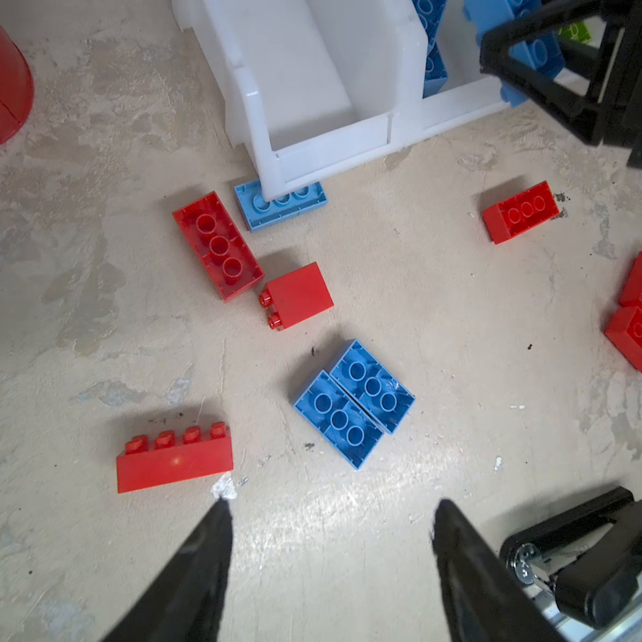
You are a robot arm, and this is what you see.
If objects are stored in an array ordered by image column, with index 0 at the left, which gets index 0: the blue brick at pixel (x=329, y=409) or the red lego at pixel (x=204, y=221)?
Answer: the red lego
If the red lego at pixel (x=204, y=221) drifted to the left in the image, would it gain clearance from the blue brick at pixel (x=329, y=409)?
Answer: yes
